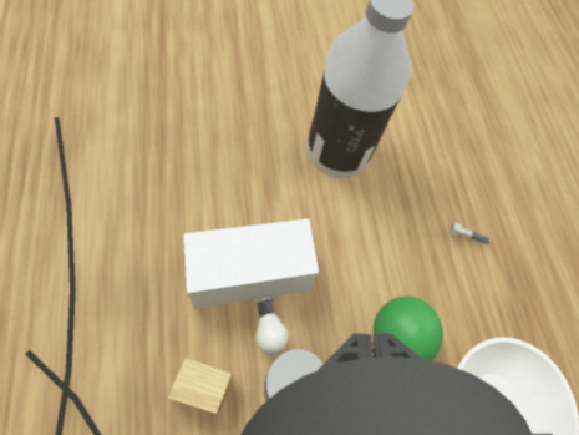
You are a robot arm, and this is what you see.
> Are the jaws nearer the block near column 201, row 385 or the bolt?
block
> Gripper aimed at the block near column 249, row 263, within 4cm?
nope
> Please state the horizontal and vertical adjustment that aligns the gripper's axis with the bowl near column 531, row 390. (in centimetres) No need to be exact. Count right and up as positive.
(+15, -19)
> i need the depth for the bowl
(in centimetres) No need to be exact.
39
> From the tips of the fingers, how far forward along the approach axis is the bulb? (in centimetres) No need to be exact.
17
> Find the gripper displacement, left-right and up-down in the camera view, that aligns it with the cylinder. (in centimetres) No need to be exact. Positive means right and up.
(-5, -13)
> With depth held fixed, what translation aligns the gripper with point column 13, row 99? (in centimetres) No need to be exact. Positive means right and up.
(-32, +3)
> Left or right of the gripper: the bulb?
left
